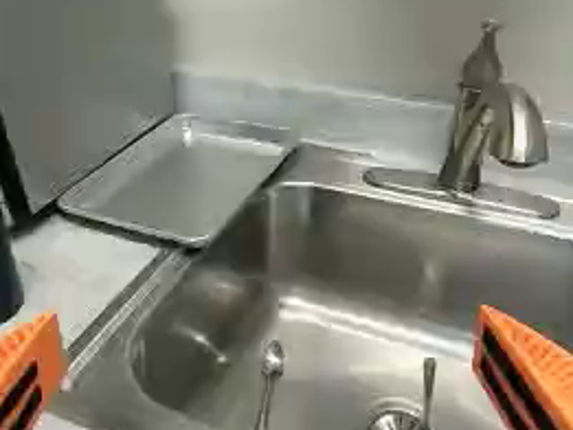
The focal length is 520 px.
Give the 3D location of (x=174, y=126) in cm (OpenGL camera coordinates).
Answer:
(-19.2, 15.0, -88.1)

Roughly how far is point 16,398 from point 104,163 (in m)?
0.643

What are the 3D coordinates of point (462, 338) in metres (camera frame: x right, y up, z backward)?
(0.249, -0.178, -0.759)

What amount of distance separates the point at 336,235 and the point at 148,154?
321 mm

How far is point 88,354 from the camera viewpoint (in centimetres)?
49.7

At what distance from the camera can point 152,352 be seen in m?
0.548

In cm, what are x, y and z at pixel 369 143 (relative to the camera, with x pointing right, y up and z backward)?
(13.1, 11.2, -83.5)

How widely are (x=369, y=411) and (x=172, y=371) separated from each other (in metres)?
0.275

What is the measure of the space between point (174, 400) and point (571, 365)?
53.1 cm

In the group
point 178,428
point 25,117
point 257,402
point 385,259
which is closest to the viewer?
point 178,428

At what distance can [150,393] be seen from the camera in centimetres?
53.5

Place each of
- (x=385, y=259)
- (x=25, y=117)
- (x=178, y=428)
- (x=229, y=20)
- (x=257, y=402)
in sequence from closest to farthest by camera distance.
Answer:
(x=178, y=428), (x=25, y=117), (x=257, y=402), (x=385, y=259), (x=229, y=20)

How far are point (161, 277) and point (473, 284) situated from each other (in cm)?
42.5

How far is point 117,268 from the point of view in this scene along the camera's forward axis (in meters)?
0.596

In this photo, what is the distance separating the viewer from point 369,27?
0.773 m

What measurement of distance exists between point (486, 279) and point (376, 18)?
402 millimetres

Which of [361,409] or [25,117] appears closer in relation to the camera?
[25,117]

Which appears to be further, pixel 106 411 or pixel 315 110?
pixel 315 110

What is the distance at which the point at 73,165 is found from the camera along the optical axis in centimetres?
68.6

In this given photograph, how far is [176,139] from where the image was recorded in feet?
2.858

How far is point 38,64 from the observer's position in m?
0.590

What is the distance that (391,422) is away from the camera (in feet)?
2.257

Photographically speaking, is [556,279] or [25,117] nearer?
[25,117]
